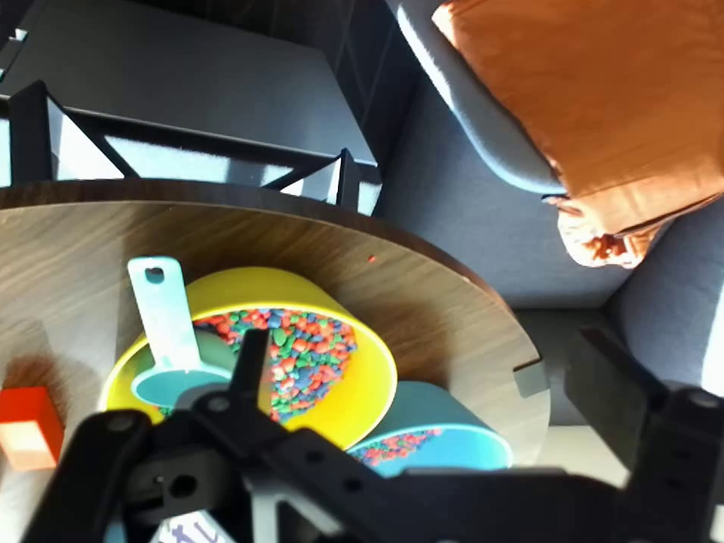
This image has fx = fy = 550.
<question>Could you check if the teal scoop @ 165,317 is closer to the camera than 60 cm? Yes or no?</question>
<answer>yes</answer>
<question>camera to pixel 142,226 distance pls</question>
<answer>30.2 cm</answer>
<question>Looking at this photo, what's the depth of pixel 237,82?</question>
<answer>96.6 cm</answer>
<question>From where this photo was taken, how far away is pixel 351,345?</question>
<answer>36.4 cm</answer>
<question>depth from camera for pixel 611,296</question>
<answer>160.4 cm</answer>
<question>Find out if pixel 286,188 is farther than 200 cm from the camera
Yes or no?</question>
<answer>no</answer>
